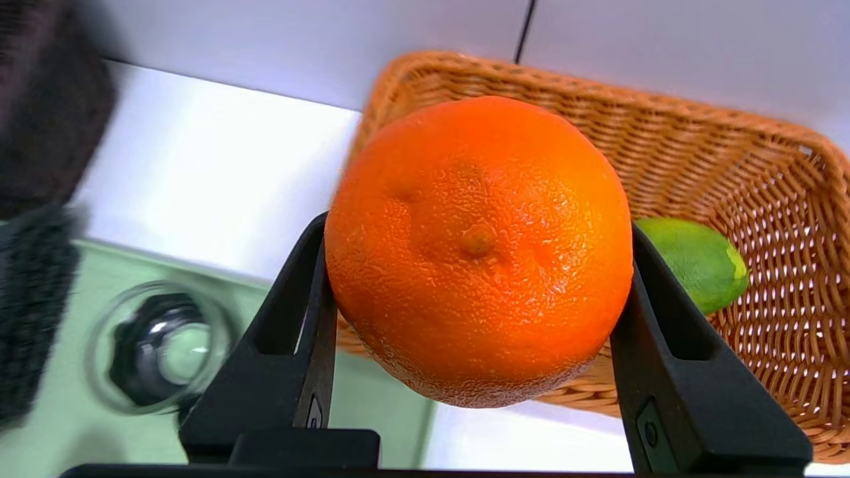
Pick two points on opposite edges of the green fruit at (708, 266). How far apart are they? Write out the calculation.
Real size ~ 5.8 cm
Opposite edges: (672, 218), (733, 300)
Apparent size = sqrt((733 - 672)**2 + (300 - 218)**2) = 102 px
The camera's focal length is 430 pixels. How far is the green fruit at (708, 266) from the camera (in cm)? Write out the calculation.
Depth = focal length * real size / apparent size = 430 * 5.8 / 102 = 24.5 cm
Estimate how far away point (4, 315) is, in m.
0.261
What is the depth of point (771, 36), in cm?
23.0
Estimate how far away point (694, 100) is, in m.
0.282
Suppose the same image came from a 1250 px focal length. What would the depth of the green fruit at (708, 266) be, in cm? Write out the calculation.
Depth = focal length * real size / apparent size = 1250 * 5.8 / 102 = 71.1 cm
